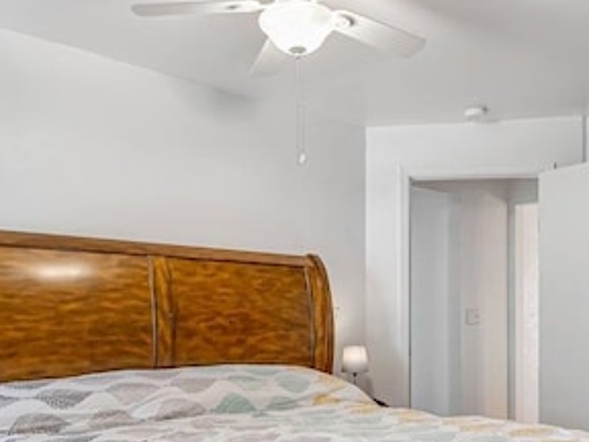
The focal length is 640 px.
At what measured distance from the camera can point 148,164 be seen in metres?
3.22

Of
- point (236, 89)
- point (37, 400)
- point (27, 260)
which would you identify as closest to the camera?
point (37, 400)

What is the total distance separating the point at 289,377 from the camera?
9.39 feet

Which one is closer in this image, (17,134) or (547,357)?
(17,134)

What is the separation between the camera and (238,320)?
124 inches

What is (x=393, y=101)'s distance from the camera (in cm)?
371

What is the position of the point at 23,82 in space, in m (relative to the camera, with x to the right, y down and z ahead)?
(-1.17, -0.58, 2.90)

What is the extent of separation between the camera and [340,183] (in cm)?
399

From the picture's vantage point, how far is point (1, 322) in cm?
251

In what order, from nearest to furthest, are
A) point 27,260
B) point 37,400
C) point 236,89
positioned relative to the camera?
point 37,400 → point 27,260 → point 236,89

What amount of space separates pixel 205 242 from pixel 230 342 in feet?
1.86

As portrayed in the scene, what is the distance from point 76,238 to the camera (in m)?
2.83

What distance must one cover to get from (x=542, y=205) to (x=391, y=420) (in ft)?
6.67

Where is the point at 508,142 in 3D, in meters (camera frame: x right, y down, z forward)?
(1.32, -0.47, 4.00)

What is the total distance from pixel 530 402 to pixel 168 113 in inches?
136

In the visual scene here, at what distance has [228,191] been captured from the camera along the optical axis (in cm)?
349

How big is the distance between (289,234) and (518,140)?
1541 millimetres

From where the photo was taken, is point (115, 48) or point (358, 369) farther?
point (358, 369)

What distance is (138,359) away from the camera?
281cm

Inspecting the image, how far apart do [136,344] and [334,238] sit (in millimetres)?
1521

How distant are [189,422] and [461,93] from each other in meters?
2.28

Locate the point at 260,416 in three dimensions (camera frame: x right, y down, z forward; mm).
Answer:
(-135, 785, 2497)

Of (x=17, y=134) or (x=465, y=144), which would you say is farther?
(x=465, y=144)
